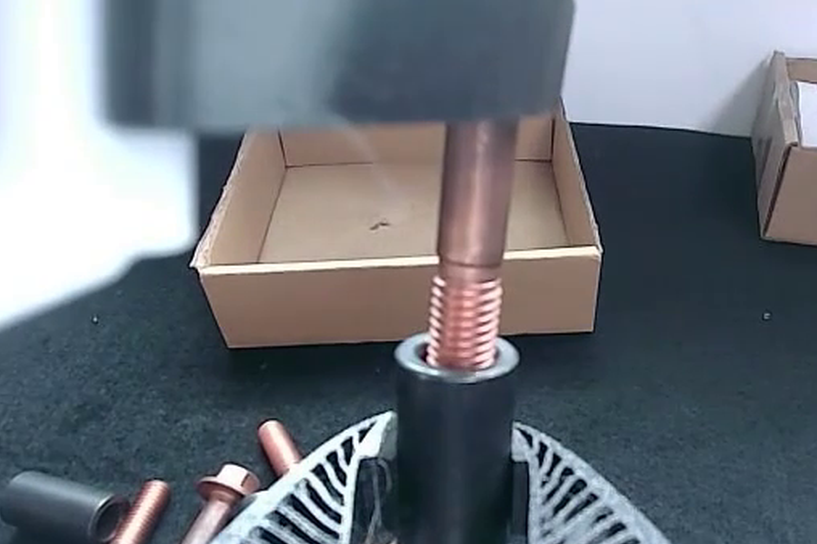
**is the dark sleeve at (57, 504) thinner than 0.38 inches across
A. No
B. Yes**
A

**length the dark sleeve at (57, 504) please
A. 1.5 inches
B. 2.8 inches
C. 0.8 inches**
A

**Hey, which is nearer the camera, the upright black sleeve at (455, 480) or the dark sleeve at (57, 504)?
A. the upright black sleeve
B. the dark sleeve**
A

